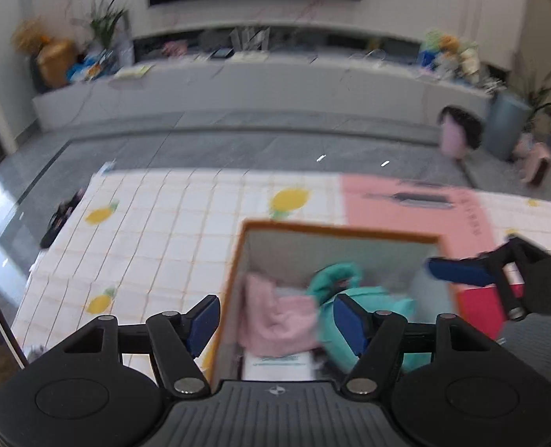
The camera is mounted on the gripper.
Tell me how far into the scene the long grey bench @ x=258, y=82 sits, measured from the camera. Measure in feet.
About 4.8 feet

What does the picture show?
A black gripper is held over an open box with soft pink and teal items inside, standing on a patterned surface.

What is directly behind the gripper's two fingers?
It is an open box with things in it.

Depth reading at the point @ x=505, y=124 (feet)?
About 4.1 feet

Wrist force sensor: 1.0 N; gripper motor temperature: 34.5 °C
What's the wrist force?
1.0 N

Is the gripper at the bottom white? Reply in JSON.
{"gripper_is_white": false, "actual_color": "black"}

